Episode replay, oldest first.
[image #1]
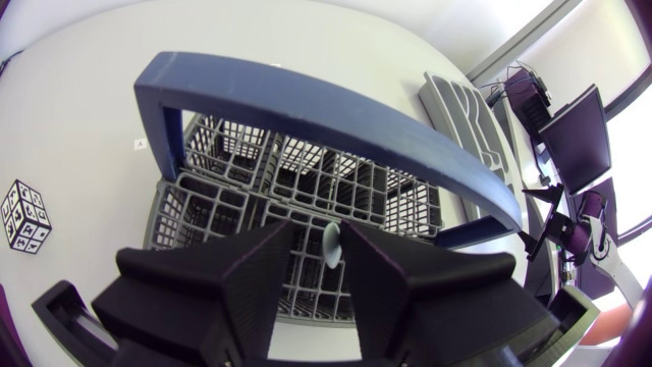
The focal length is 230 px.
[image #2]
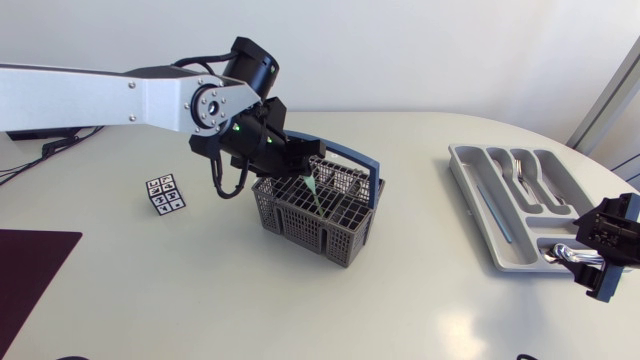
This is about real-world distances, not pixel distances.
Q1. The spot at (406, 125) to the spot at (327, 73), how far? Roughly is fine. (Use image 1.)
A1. Approximately 35 cm

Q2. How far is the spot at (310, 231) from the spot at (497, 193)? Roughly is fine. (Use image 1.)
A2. Approximately 11 cm

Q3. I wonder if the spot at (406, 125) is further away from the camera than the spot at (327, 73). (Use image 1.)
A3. No

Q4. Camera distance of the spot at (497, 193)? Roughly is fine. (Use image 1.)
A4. Approximately 8 cm

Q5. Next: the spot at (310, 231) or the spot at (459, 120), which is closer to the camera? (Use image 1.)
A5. The spot at (310, 231)

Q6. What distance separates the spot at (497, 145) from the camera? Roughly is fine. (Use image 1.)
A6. Approximately 50 cm

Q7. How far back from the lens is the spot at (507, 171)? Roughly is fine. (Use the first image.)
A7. Approximately 47 cm

